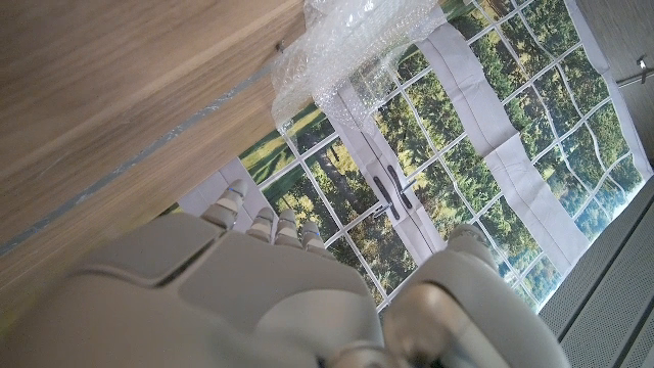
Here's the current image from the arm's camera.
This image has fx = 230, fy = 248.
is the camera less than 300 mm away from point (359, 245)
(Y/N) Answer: N
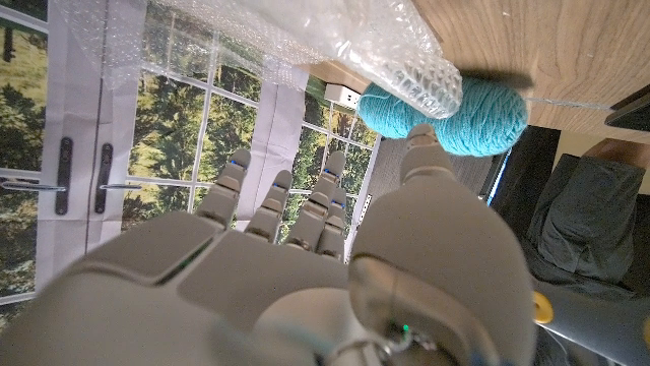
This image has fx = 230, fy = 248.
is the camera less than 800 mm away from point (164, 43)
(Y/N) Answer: Y
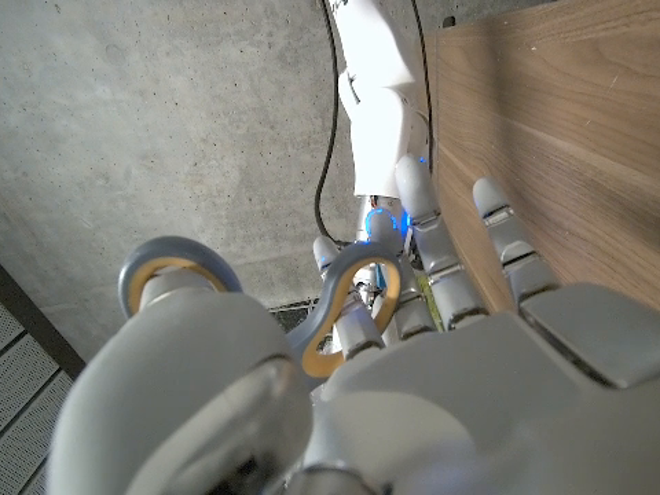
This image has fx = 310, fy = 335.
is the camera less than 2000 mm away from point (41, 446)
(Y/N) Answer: Y
